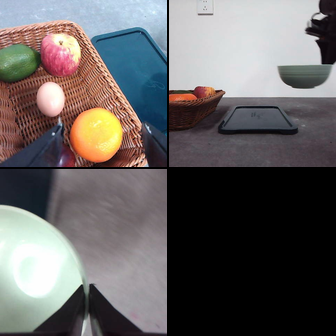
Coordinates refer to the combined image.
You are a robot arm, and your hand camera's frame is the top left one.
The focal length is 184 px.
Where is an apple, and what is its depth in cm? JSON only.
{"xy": [60, 54], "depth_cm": 30.3}
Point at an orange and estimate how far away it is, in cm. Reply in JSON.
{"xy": [96, 135], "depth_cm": 25.2}
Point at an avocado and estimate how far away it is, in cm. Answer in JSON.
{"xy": [14, 62], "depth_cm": 29.5}
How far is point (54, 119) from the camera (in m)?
0.314
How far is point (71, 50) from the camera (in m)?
0.313
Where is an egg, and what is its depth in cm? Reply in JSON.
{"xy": [51, 99], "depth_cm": 28.7}
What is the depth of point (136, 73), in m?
0.412
